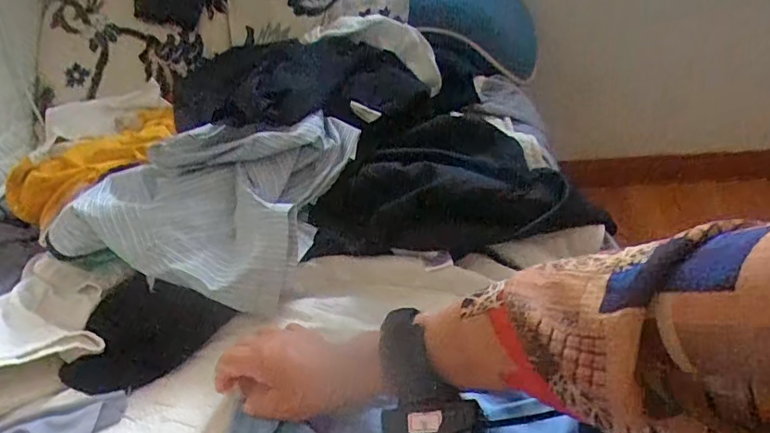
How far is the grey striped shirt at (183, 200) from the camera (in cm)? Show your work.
Endpoints: (48, 242), (358, 130)
Actual size: about 35.2 cm
Size in the image = sqrt((358 - 48)^2 + (242 - 130)^2) = 330 px
Focal length: about 540 px
Distance = focal length * actual size / size in the image = 540 * 35.2 / 330 = 57.6 cm
